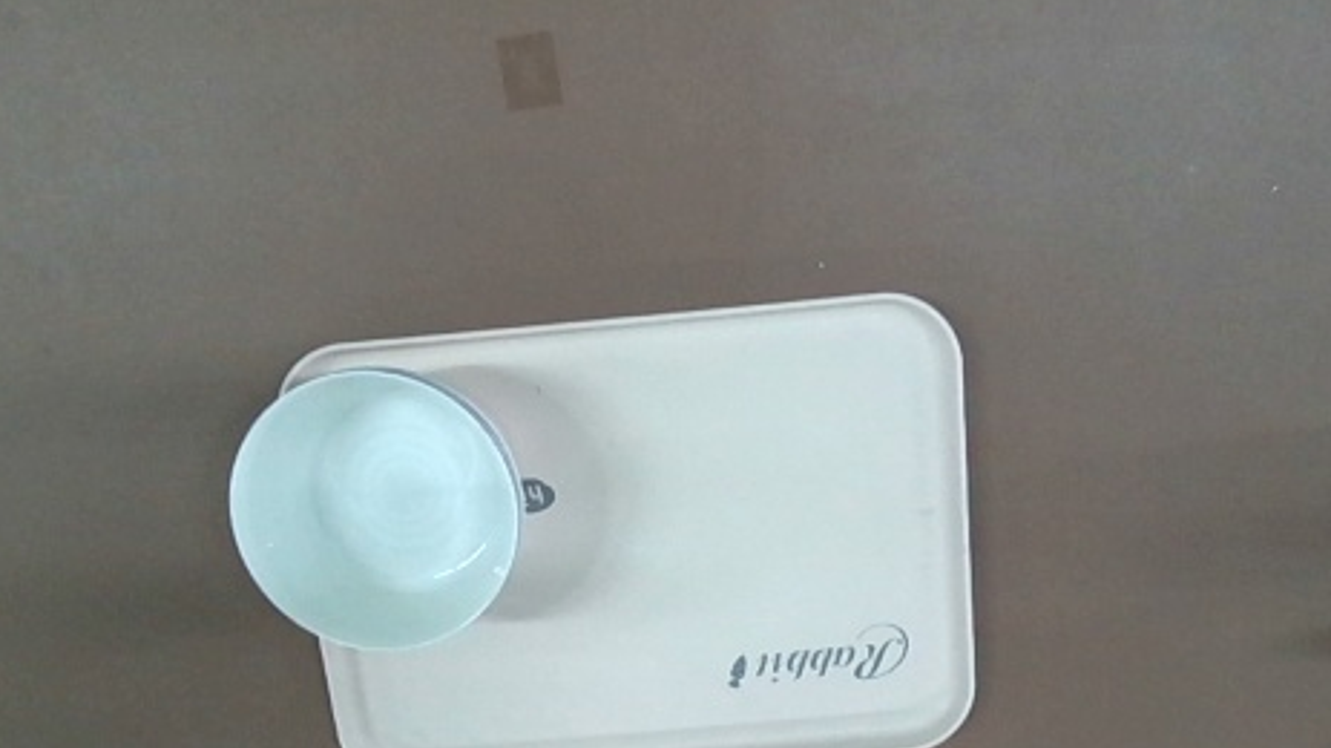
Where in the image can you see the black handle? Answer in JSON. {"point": null}
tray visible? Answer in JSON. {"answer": true}
